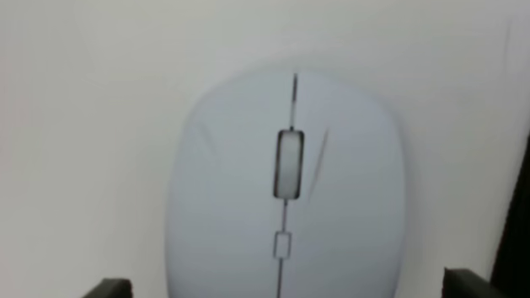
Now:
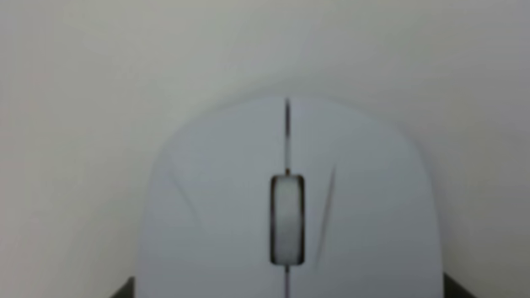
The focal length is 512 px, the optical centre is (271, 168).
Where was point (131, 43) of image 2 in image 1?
[154, 23]
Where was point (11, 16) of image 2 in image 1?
[58, 3]
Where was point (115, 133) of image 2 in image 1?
[141, 97]
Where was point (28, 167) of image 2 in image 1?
[71, 127]
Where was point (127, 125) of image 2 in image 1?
[152, 91]
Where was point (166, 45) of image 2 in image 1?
[182, 24]
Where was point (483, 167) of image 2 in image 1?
[442, 119]
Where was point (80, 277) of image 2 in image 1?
[114, 219]
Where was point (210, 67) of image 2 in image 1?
[218, 41]
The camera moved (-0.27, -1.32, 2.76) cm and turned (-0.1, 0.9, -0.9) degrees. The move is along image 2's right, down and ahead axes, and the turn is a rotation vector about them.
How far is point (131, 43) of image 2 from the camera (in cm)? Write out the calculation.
In image 1: (154, 23)
Lens distortion: small
Corrected for the turn = (154, 23) rotated by (0.1, -0.9, 0.9) degrees = (148, 20)
Shift in y = 20 - 43 = -23 px
Pixels from centre = 20 - 168 = -148 px
Depth = (focal length * move down - pixels from centre * move ahead) / shift = (512 * (-1.32) - (-148) * 2.76) / (-23) = (-675.84 - (-408.48)) / (-23) = -267.36 / (-23) = 11.6 cm
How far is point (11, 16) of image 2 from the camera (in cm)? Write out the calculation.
In image 1: (58, 3)
Lens distortion: small
Corrected for the turn = (58, 3) rotated by (0.1, -0.9, 0.9) degrees = (51, -3)
Shift in x = 51 - 11 = 40 px
Pixels from centre = 51 - 271 = -220 px
Depth = (focal length * move right - pixels from centre * move ahead) / shift = (512 * (-0.27) - (-220) * 2.76) / 40 = (-138.24 - (-607.2)) / 40 = 468.96 / 40 = 11.7 cm
